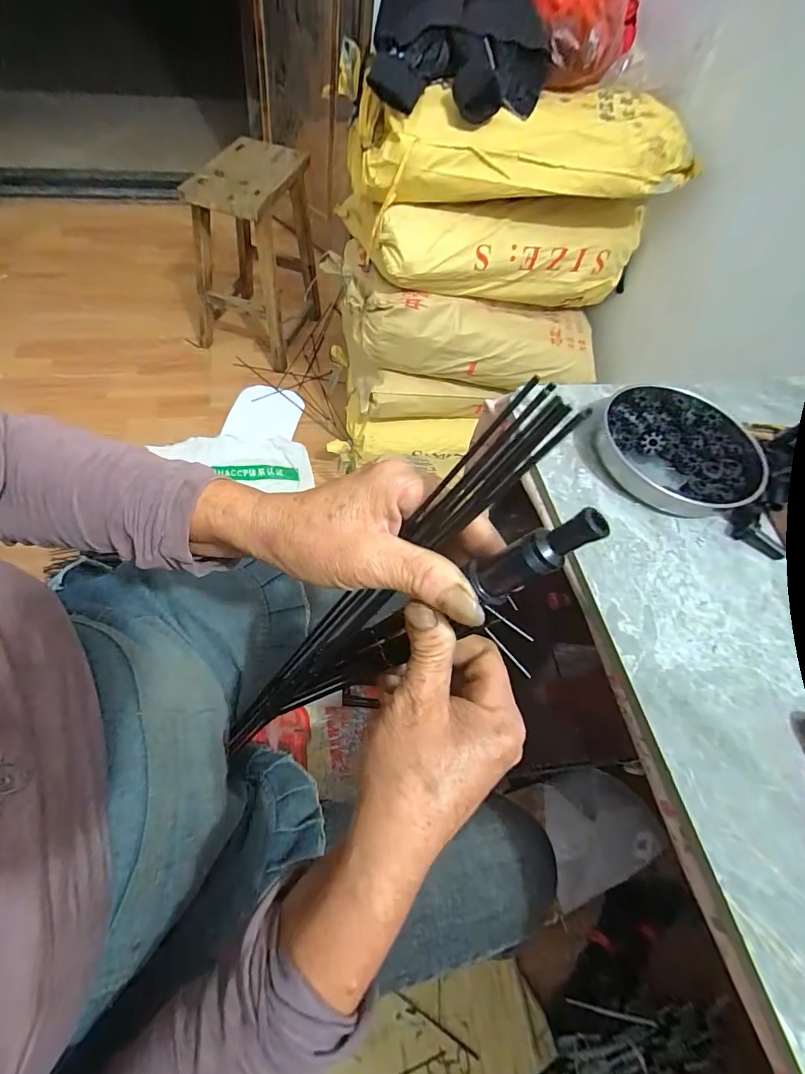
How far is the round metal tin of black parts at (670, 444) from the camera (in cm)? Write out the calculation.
Opposite edges: (594, 410), (762, 494)
Real size ≈ 17.1 cm
Size in pixels = √((762 − 594)² + (494 − 410)²) = 188 px
Focal length ≈ 440 px
Depth = focal length × real size ÷ size in pixels = 440 × 17.1 ÷ 188 = 40.0 cm
